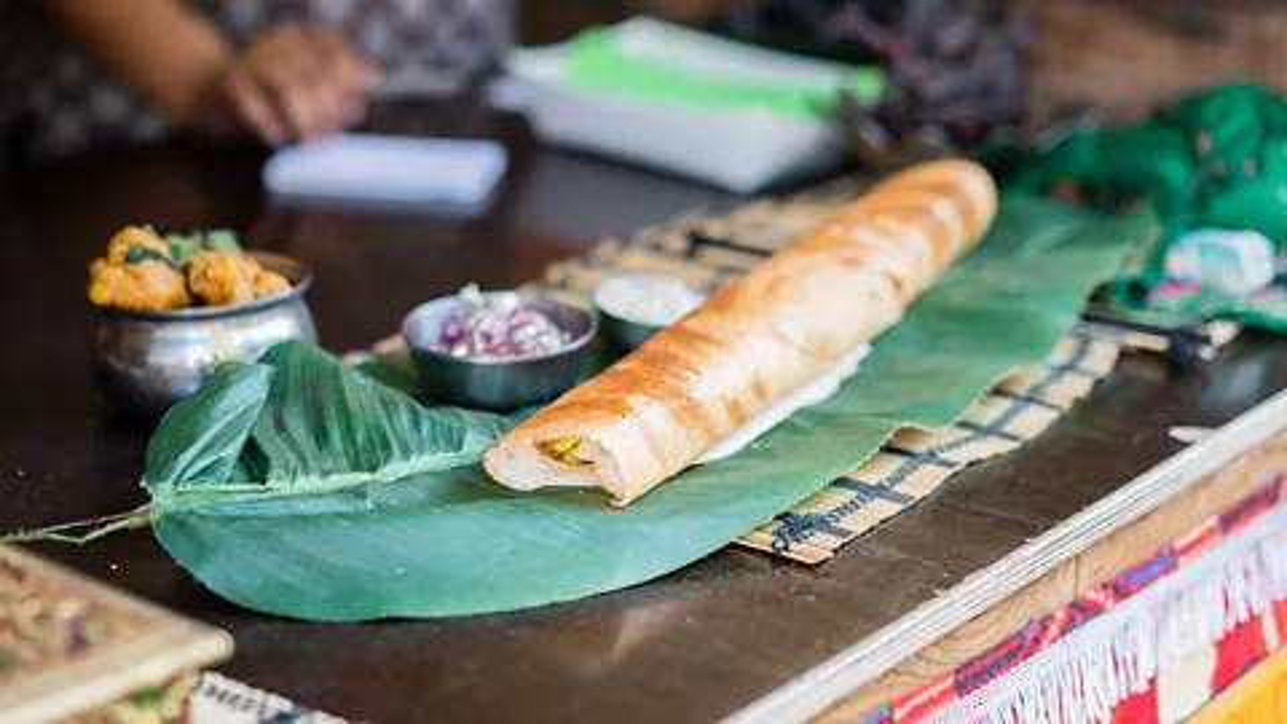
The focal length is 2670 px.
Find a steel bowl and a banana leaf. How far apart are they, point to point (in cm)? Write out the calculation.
Steel bowl: pixel (194, 341), depth ≈ 130.4 cm
Banana leaf: pixel (475, 545), depth ≈ 117.9 cm
Gap in the image plane ≈ 17.1 cm
Depth gap = 130.4 - 117.9 = 12.5 cm
Distance = sqrt(gap in the image plane^2 + depth gap^2) = sqrt(17.1^2 + 12.5^2) = 21.2 cm
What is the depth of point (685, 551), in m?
1.187
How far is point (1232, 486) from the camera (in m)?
1.361
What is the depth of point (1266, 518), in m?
1.404
